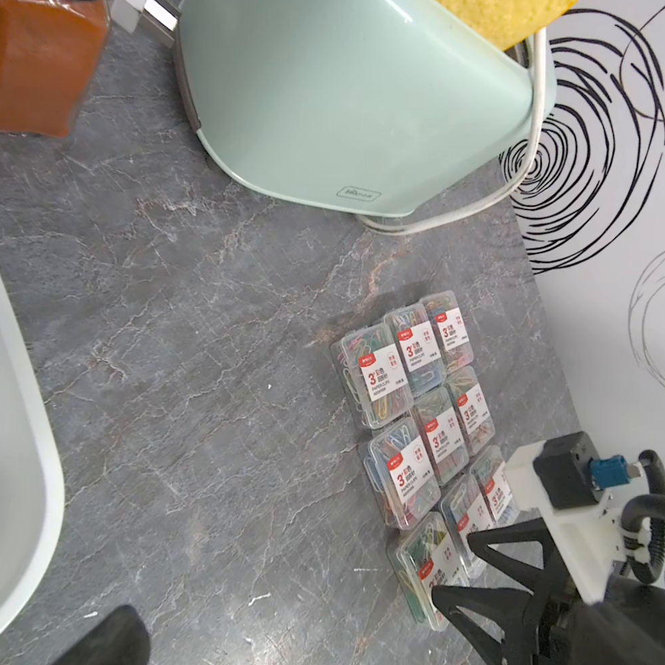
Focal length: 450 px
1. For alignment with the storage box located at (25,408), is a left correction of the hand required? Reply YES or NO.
YES
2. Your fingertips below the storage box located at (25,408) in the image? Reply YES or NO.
YES
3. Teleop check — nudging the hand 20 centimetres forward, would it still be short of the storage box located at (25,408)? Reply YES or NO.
NO
